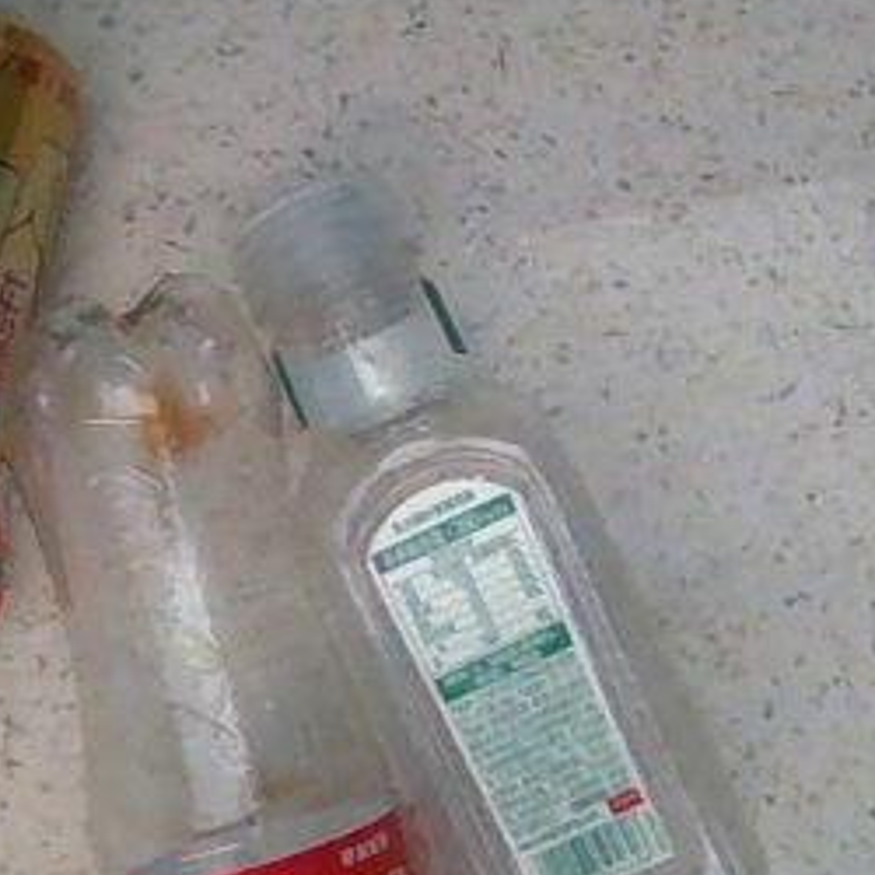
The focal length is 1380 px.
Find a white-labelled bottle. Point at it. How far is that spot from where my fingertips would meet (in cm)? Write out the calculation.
Where the fingertips would meet: at (319, 761), depth ≈ 9.3 cm
White-labelled bottle: at (554, 761), depth ≈ 24.8 cm
Ahead = object depth − fingertip depth = 24.8 − 9.3 = 15.5 cm
Right of the fingertips ≈ 4.5 cm
Down from the fingertips ≈ 5.8 cm
Distance = √(ahead² + right² + down²) = √(15.5² + 4.5² + 5.8²) = 17.2 cm
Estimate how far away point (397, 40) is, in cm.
34.7
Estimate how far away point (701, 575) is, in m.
0.31
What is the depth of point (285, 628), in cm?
27.8
